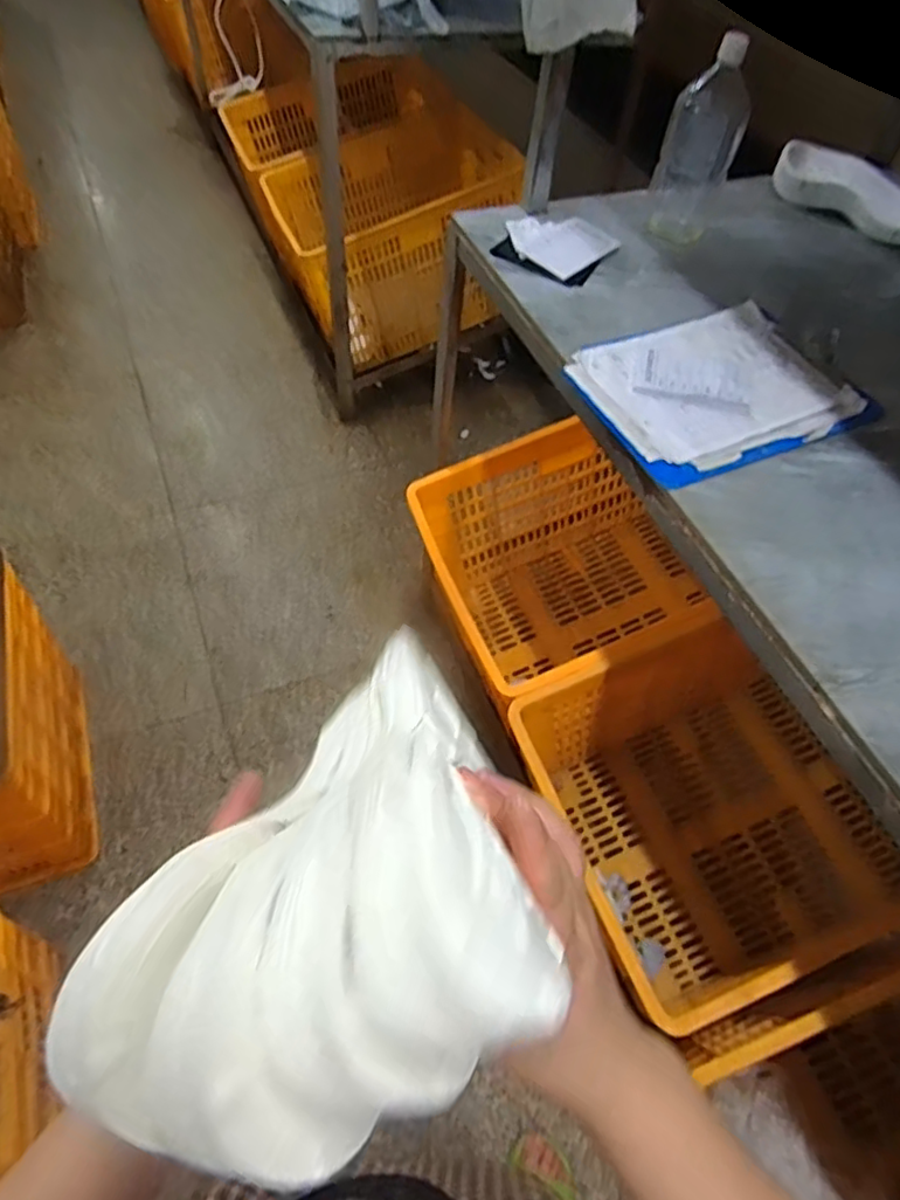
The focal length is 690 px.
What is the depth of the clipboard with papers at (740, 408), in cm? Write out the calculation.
Opposite edges: (565, 367), (879, 410)
Real size ≈ 35.7 cm
Size in pixels = √((879 - 565)² + (410 - 367)²) = 317 px
Distance from the camera = focal length × real size / size in pixels = 690 × 35.7 / 317 = 77.7 cm
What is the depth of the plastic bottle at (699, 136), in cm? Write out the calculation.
Opposite edges: (739, 30), (668, 241)
Real size ≈ 29.6 cm
Size in pixels = √((739 - 668)² + (241 - 30)²) = 223 px
Distance from the camera = focal length × real size / size in pixels = 690 × 29.6 / 223 = 91.6 cm
